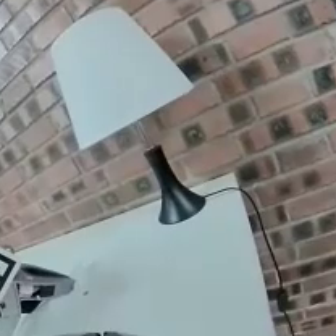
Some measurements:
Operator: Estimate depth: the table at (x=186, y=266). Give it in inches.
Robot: The z-distance from the camera to the table at (x=186, y=266) is 12.2 inches.
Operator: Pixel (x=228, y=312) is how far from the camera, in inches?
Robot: Along the camera's viewing axis, pixel (x=228, y=312) is 8.4 inches out.
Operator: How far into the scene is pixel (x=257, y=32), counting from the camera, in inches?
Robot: Pixel (x=257, y=32) is at a depth of 17.9 inches.
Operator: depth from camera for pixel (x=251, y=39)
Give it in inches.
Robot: As far as I can tell, pixel (x=251, y=39) is 18.1 inches from the camera.
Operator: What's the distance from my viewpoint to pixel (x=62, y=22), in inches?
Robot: The image puts pixel (x=62, y=22) at a depth of 18.9 inches.
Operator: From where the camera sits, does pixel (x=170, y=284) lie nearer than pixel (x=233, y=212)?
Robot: yes
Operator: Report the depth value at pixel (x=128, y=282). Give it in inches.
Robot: Seen from the camera, pixel (x=128, y=282) lies at a depth of 12.7 inches.
